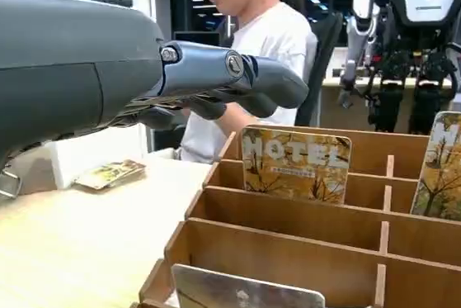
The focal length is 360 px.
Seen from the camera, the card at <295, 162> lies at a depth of 17.8 centimeters.
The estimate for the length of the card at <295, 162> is 5.2 centimeters.
